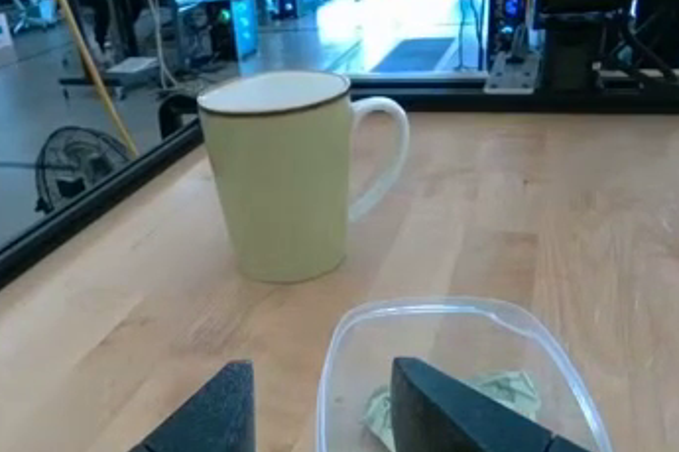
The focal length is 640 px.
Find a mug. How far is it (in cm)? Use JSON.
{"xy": [282, 116], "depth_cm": 35.4}
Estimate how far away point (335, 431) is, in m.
0.295
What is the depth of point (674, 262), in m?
0.386
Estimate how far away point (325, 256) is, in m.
0.419
